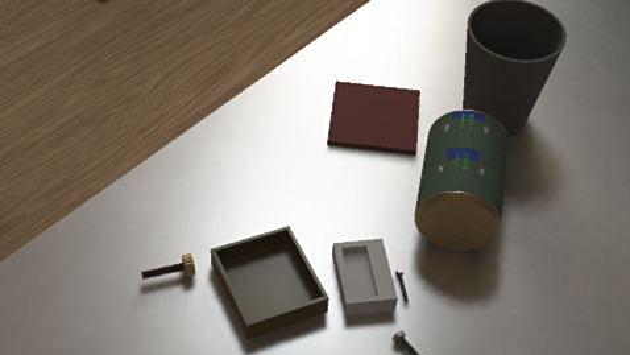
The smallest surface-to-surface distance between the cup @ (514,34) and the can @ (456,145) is 3.7 cm.
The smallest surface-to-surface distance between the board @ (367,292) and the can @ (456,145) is 3.1 cm.
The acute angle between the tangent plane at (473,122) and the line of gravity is 90°.
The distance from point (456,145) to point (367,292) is 15.1 cm.
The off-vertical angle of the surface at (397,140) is 90°.
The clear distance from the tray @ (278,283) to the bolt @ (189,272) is 1.6 cm.
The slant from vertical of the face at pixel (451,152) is 65°.
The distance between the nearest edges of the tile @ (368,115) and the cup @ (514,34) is 4.3 cm.
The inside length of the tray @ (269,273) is 7.7 cm.
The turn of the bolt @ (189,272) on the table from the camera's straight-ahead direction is 68°.
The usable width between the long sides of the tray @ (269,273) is 6.6 cm.
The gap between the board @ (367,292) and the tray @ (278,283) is 1.3 cm.
